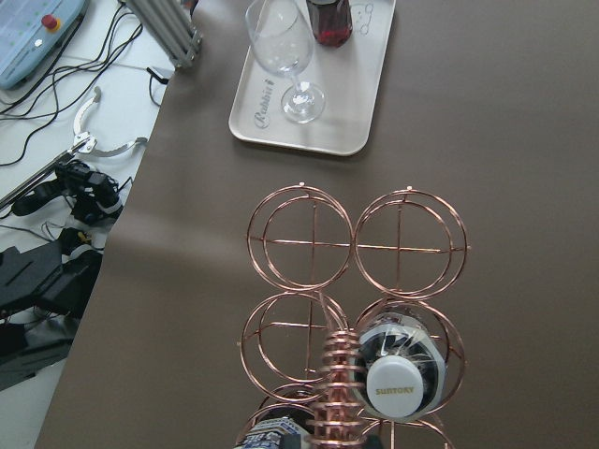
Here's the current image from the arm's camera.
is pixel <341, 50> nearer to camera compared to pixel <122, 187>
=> yes
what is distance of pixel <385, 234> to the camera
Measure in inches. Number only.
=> 24.2
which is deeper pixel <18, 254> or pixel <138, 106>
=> pixel <138, 106>
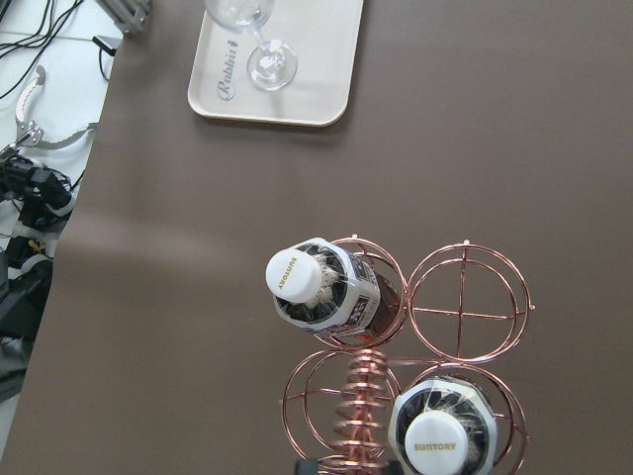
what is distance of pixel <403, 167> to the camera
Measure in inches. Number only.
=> 22.5
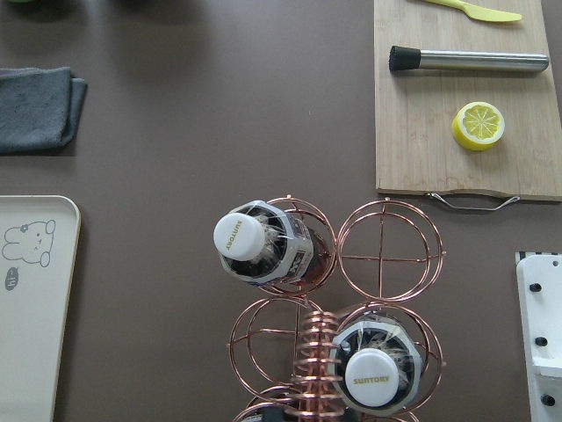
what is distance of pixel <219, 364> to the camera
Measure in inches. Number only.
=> 18.5
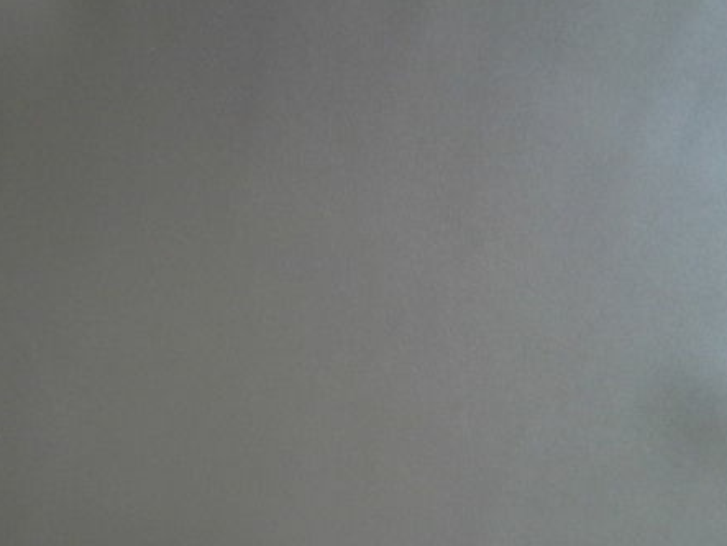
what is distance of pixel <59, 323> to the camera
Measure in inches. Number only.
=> 12.7
